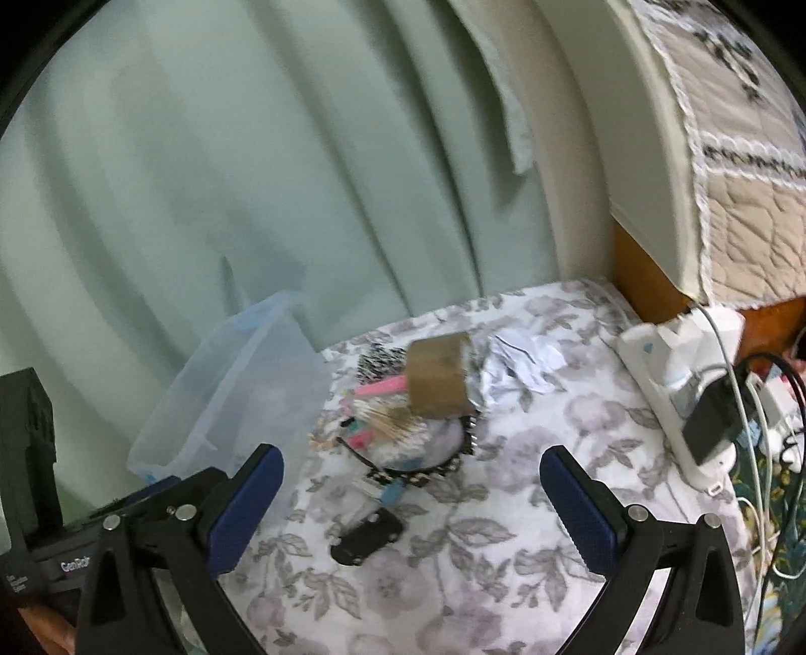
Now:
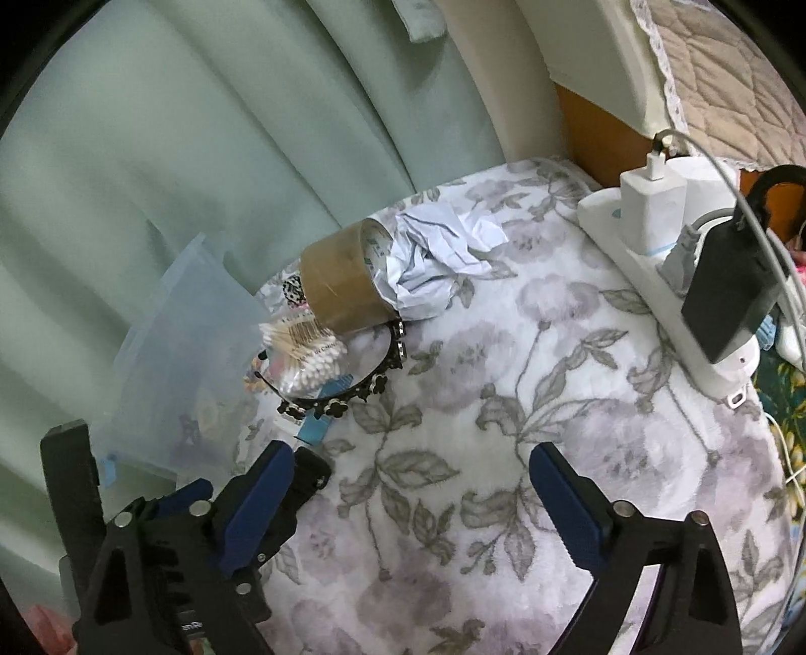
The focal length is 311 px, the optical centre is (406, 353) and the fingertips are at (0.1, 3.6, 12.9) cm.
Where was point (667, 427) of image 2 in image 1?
[663, 509]
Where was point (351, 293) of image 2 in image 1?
[444, 392]
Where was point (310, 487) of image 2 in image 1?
[382, 541]
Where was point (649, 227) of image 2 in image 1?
[669, 367]
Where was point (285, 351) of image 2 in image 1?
[380, 429]
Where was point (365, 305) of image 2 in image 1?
[454, 403]
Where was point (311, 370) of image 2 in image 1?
[405, 448]
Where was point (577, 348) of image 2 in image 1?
[605, 451]
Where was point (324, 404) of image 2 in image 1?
[410, 476]
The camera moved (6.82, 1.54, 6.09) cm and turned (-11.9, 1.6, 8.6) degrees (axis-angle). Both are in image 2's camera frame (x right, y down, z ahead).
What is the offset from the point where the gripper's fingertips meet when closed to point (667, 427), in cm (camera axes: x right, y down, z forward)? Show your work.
In image 1: (663, 509)
Lens distortion: too large to triangulate
Estimated depth ~ 12.4 cm
Right of the camera ~ 14.6 cm
Down from the camera ~ 4.1 cm
Offset = (right, down, depth) - fingertips = (14.6, 4.1, 12.4) - (0.1, 3.6, 12.9) = (14.5, 0.5, -0.5) cm
Is that point where the fingertips would close? no
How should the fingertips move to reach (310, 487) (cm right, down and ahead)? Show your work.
In image 1: (382, 541)
Lens distortion: too large to triangulate
Estimated depth ~ 21.5 cm
Right of the camera ~ -7.4 cm
Down from the camera ~ 10.3 cm
Offset = (right, down, depth) - fingertips = (-7.4, 10.3, 21.5) - (0.1, 3.6, 12.9) = (-7.5, 6.7, 8.6) cm
Is that point where the fingertips would close? no
